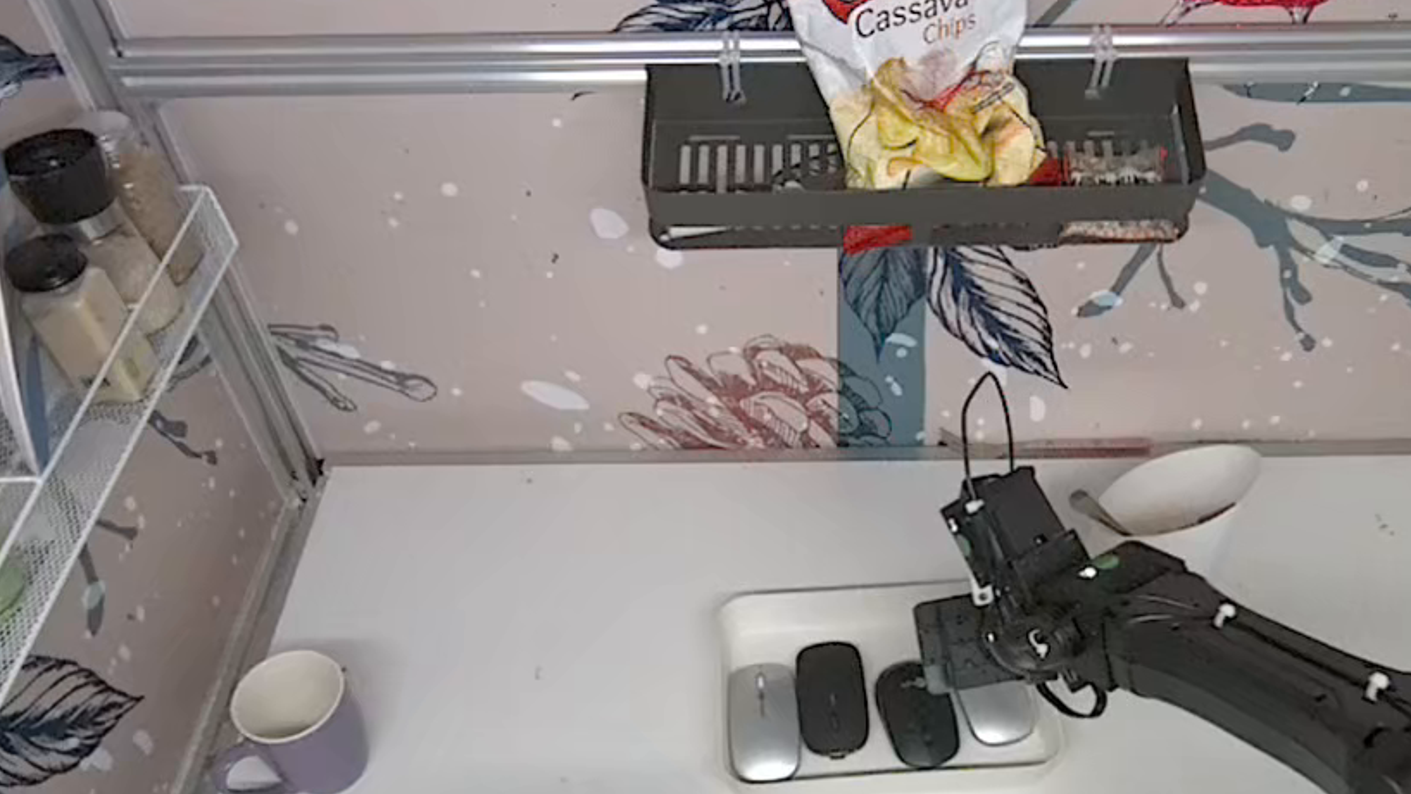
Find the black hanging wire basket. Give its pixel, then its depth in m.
(739, 156), 0.950 m
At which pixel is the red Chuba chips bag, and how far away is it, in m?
(927, 87), 0.867 m
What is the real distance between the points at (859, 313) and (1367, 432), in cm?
52.9
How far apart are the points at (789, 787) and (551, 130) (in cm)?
56.4
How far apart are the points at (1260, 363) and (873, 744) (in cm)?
55.8
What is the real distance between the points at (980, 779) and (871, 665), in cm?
13.4
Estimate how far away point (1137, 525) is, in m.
1.061
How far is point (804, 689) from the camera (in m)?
1.029
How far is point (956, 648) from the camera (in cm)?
88.1
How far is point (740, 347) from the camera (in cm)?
119.7
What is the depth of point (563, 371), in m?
1.205
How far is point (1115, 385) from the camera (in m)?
1.228
